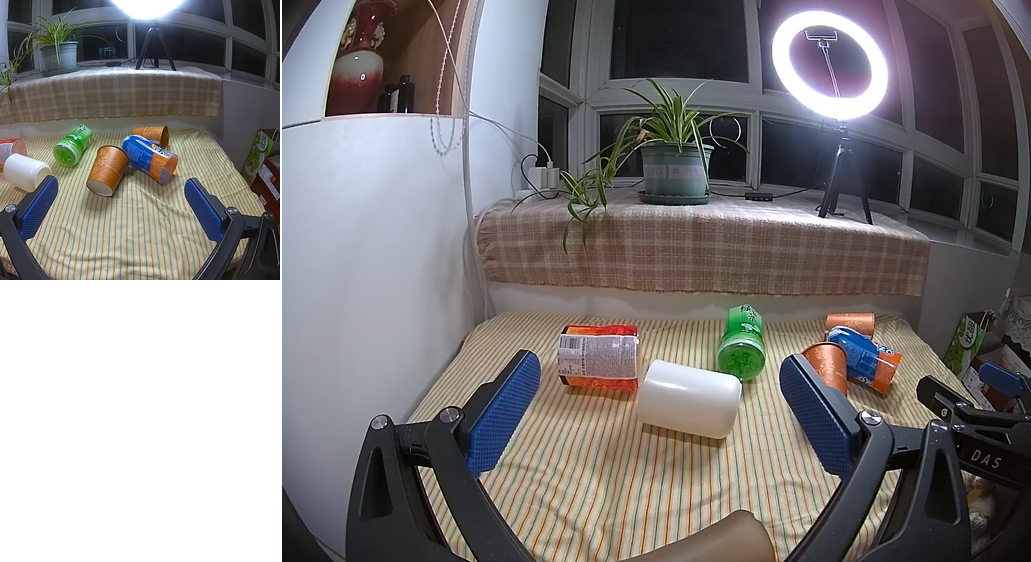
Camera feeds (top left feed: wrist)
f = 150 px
Operator: gripper aperture needed for the orange paper cup @ (108, 170)?
Robot: 2.4 inches
Operator: Estimate how far from the lens the green cut bottle cup @ (72, 146) is.
Robot: 13.1 inches
Operator: How long is the orange paper cup @ (108, 170), as best you can tell?
Robot: 4.0 inches
Operator: Quick one: depth of the orange paper cup @ (108, 170)?
Robot: 10.4 inches
